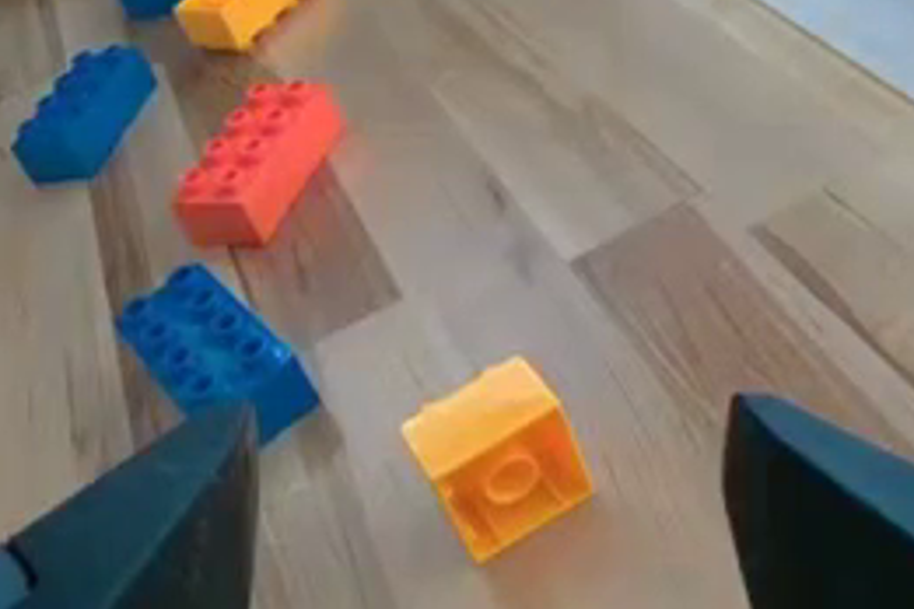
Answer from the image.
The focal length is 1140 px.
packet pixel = no packet visible
the small orange block located at [502, 456] grasp width = 3.4 cm
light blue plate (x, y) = not in this picture
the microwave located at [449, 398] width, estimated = can't see any microwave
